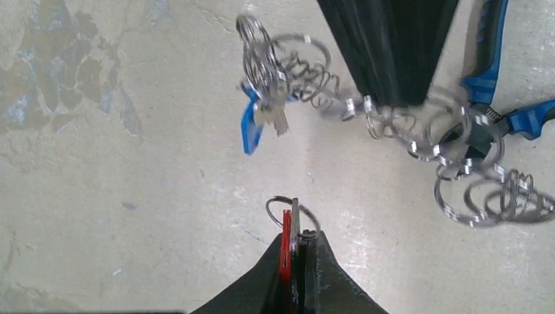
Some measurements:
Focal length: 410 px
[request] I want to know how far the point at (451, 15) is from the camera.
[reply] about 8.5 centimeters
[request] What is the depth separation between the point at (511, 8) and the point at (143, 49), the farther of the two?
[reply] about 6.2 centimeters
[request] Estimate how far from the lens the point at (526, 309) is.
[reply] about 24.9 centimeters
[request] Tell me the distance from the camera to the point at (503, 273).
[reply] about 25.0 centimeters
